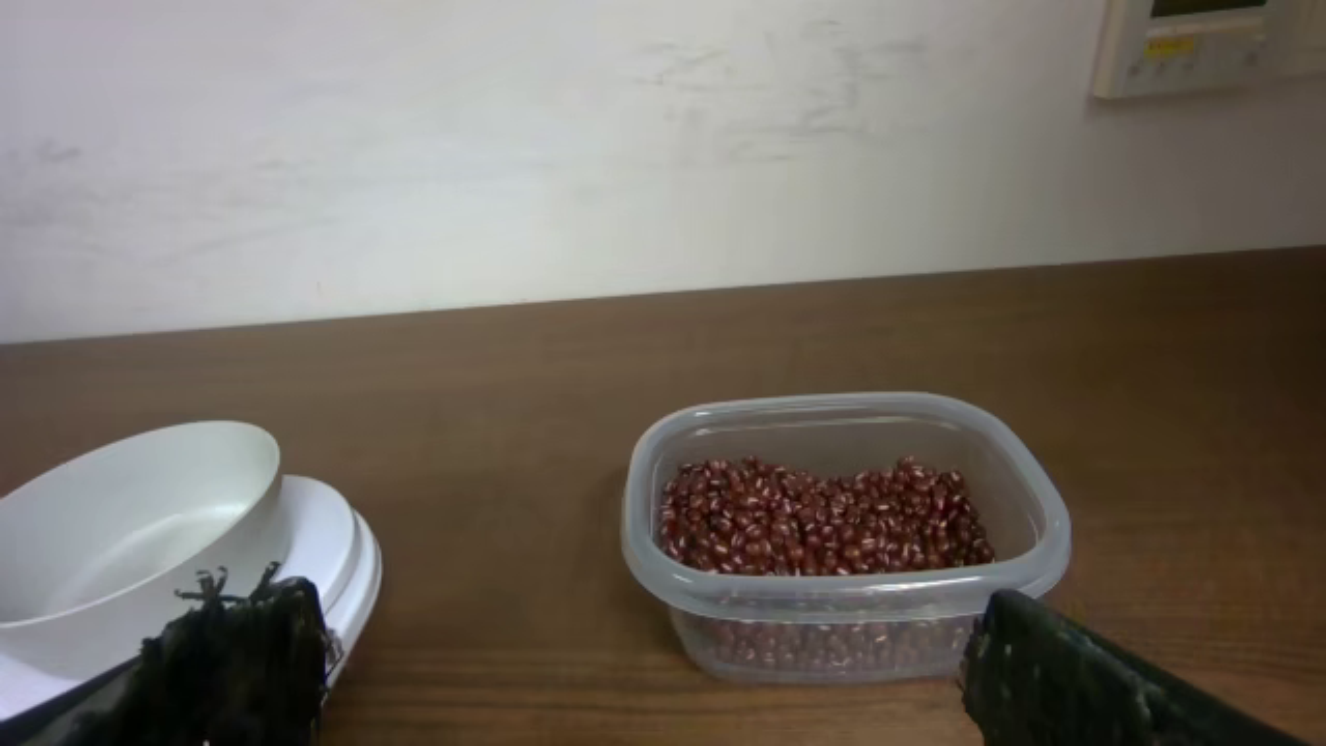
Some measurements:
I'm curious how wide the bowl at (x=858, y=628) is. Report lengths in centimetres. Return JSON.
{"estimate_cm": 15.5}
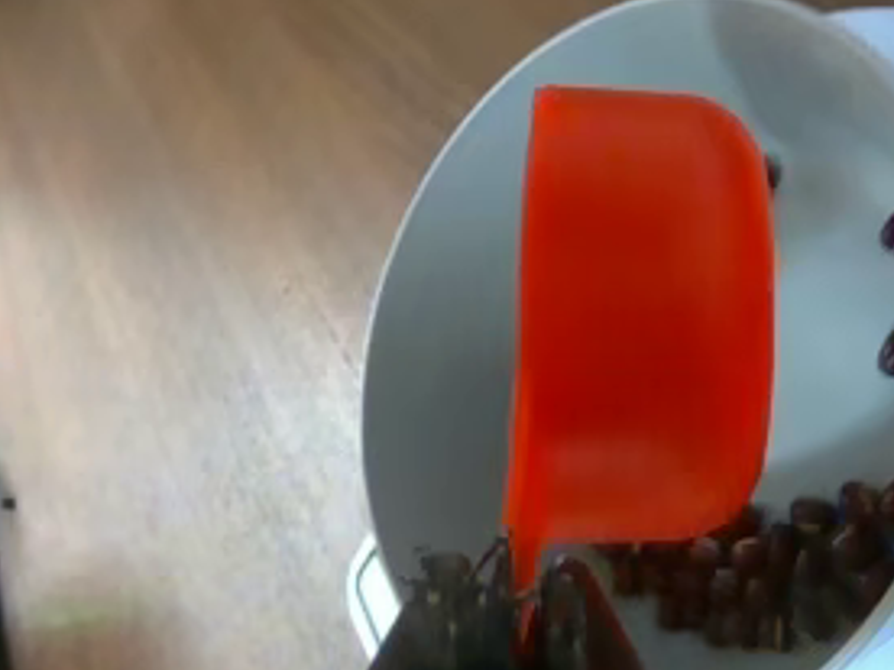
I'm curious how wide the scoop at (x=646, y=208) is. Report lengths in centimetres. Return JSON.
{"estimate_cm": 2.3}
